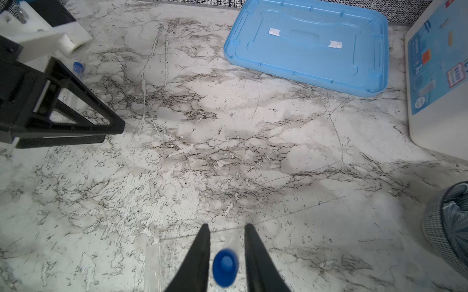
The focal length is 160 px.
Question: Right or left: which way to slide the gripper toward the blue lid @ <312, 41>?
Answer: Right

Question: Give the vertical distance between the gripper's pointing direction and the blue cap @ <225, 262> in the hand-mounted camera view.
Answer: 1.7 centimetres down

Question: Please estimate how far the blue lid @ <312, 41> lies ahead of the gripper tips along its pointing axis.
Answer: 36.5 centimetres

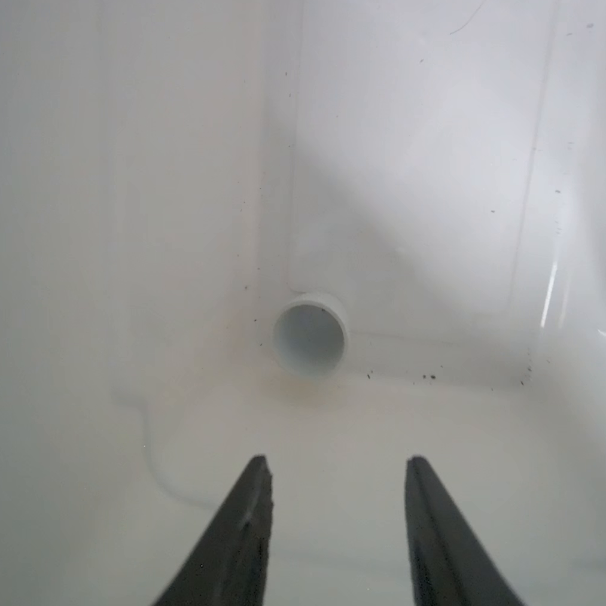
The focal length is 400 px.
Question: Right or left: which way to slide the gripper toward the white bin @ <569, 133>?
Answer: Right

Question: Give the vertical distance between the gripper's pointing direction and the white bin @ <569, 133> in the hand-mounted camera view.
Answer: 4.1 centimetres up

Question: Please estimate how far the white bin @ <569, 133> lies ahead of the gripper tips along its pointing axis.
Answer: 17.0 centimetres

